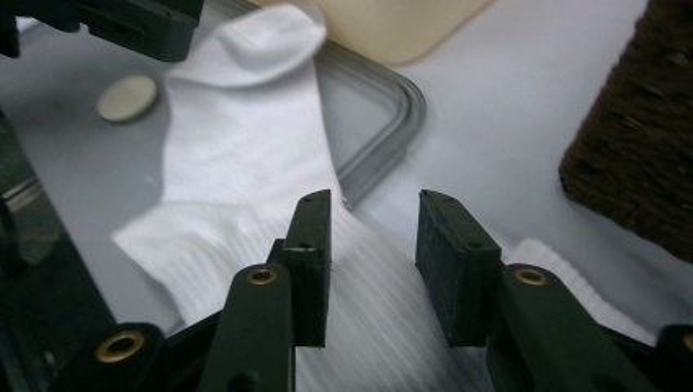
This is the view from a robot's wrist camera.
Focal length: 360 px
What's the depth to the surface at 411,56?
19.2 centimeters
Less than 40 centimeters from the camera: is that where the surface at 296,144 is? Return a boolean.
True
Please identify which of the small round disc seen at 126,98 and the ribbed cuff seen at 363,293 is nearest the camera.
The ribbed cuff
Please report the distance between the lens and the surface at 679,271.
12.0 centimeters
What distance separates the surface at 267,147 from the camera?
16.8 centimeters
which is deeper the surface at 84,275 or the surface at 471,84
The surface at 471,84
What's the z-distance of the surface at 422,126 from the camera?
16.9 centimeters
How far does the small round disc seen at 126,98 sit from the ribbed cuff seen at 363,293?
18.5 centimeters
